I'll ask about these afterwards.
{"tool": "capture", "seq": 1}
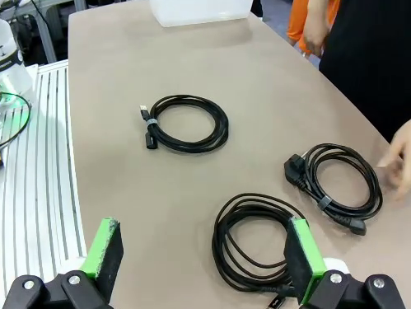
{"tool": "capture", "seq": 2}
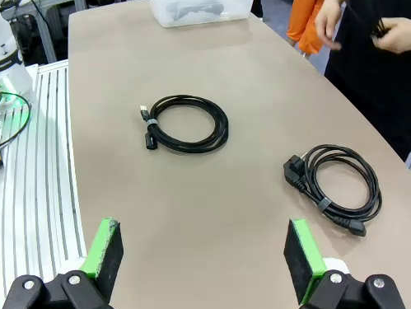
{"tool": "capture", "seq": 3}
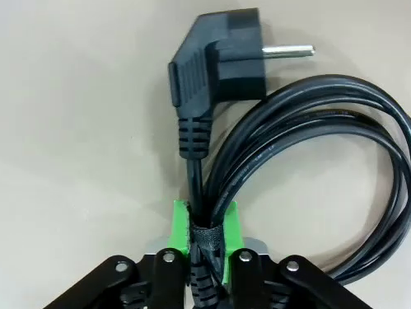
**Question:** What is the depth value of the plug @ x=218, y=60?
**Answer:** About 4.3 inches.

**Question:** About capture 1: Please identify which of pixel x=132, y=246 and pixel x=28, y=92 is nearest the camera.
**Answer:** Pixel x=132, y=246 is closer.

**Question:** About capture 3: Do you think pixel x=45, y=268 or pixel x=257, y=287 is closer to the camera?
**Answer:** The closer one is pixel x=257, y=287.

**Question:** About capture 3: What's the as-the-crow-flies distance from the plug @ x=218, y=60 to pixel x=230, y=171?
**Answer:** 1.9 inches or so.

